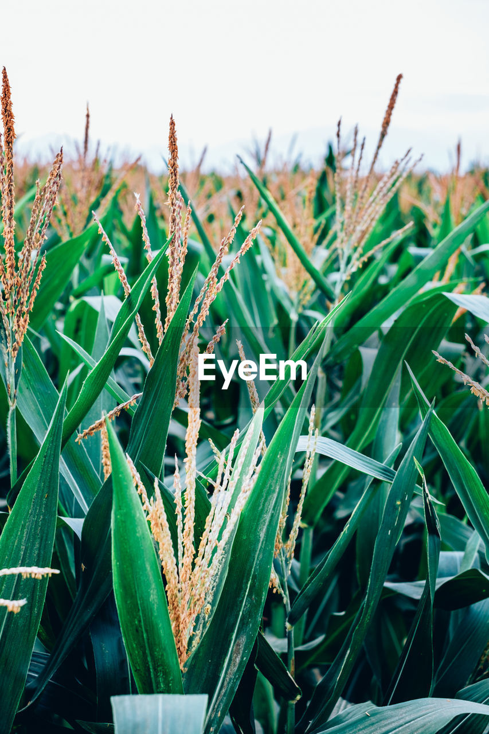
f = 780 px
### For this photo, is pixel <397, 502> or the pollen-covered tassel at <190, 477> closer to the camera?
The pollen-covered tassel at <190, 477>

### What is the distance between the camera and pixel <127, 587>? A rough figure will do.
870 mm

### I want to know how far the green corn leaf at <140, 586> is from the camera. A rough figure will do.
868 mm

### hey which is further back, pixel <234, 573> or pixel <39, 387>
Pixel <39, 387>

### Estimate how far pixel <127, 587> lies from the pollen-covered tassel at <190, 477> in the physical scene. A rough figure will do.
140 mm

